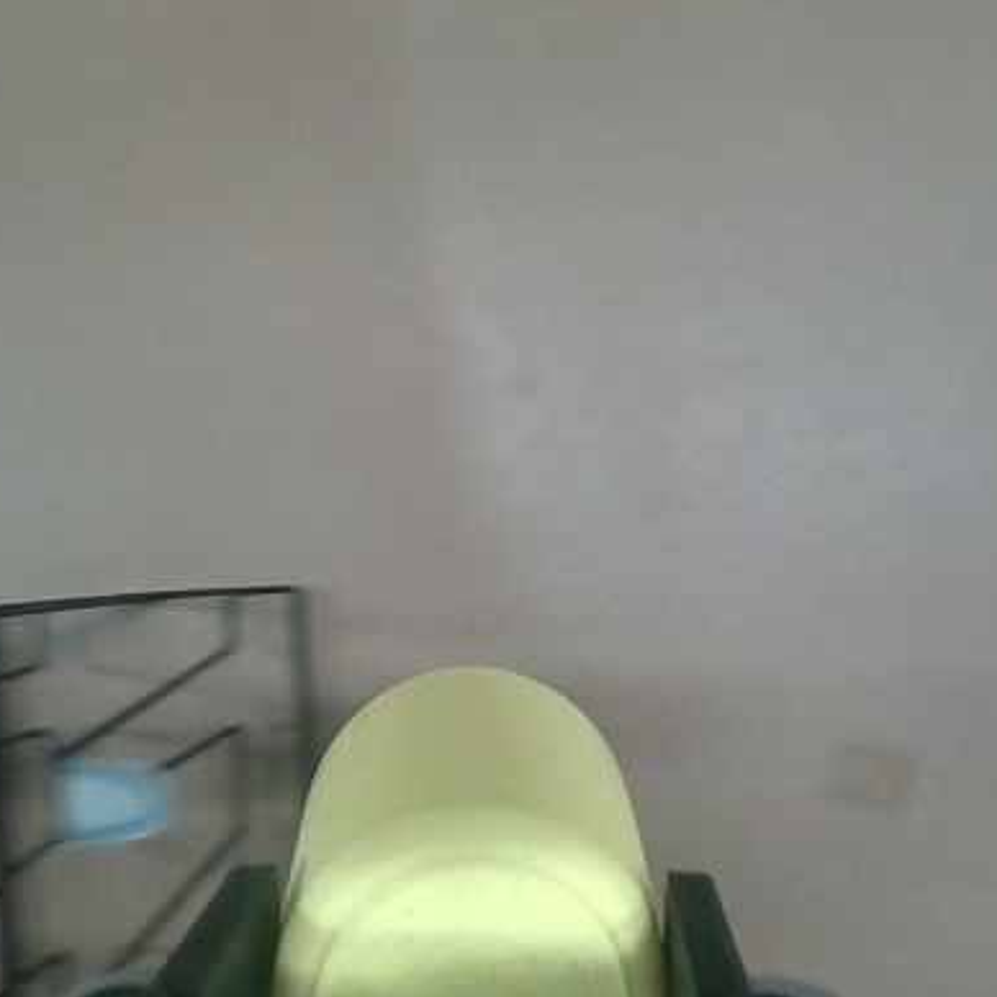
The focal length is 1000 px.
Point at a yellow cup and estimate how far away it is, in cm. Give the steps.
Position in the image: (471, 957)
Opposite edges: (286, 918), (653, 918)
Size in the image = 653 - 286 = 367 px
True size: about 5.1 cm
Distance = focal length * true size / size in the image = 1000 * 5.1 / 367 = 13.9 cm
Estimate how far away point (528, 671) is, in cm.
38.8
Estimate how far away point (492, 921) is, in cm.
13.3
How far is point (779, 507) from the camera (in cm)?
38.1
